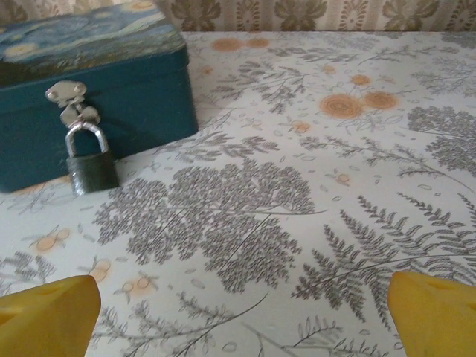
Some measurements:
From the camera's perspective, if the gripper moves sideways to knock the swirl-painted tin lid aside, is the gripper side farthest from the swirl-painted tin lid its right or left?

Right

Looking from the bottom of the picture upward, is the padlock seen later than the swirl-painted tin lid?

No

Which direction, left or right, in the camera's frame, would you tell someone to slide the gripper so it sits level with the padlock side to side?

Left

